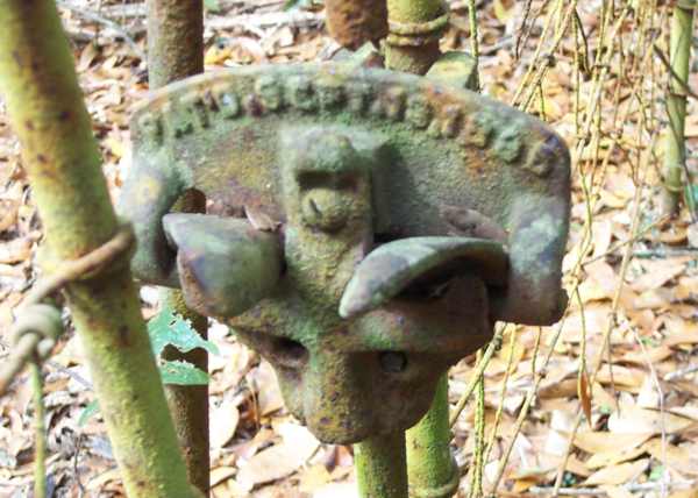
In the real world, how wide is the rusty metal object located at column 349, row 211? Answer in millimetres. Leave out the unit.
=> 139
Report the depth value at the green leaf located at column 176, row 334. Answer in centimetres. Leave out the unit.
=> 58.4
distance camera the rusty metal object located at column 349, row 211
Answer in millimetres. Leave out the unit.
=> 445
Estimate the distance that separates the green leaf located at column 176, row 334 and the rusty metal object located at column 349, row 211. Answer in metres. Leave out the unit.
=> 0.161
